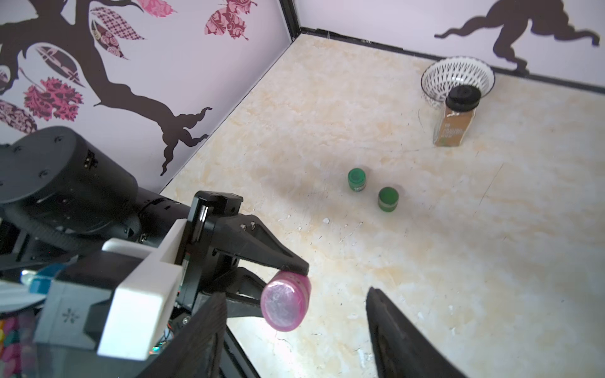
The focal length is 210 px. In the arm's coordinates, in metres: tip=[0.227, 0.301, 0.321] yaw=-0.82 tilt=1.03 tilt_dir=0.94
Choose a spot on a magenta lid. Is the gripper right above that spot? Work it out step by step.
Magenta lid: pixel (286, 292)
Where the gripper would land: (352, 314)
Offset right in the picture ≈ -0.023 m
Offset up in the picture ≈ 0.009 m
Picture right, in the arm's axes = (cos(yaw), sin(yaw)) = (cos(-0.82), sin(-0.82)) = (0.682, -0.731)
Picture up, in the arm's axes = (-sin(yaw), cos(yaw)) = (0.731, 0.682)
Move = offset right * picture right + offset up * picture up = -0.023 * (0.682, -0.731) + 0.009 * (0.731, 0.682) = (-0.009, 0.023) m
Target = tip + move = (0.227, 0.301) + (-0.009, 0.023) = (0.218, 0.324) m
Distance to move = sqrt((-0.009)^2 + 0.023^2) = 0.025 m
Lined up (within 0.02 m)? 0.025 >= 0.02, so no
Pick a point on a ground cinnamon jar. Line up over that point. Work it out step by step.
Ground cinnamon jar: pixel (463, 99)
Where the gripper would land: (352, 314)
Offset right in the picture ≈ 0.211 m
Offset up in the picture ≈ 0.268 m
Picture right, in the arm's axes = (cos(yaw), sin(yaw)) = (cos(-0.82), sin(-0.82)) = (0.682, -0.731)
Picture up, in the arm's axes = (-sin(yaw), cos(yaw)) = (0.731, 0.682)
Move = offset right * picture right + offset up * picture up = 0.211 * (0.682, -0.731) + 0.268 * (0.731, 0.682) = (0.340, 0.029) m
Target = tip + move = (0.227, 0.301) + (0.340, 0.029) = (0.567, 0.330) m
Distance to move = sqrt(0.340^2 + 0.029^2) = 0.341 m
Lined up already (within 0.02 m)? 0.341 >= 0.02, so no
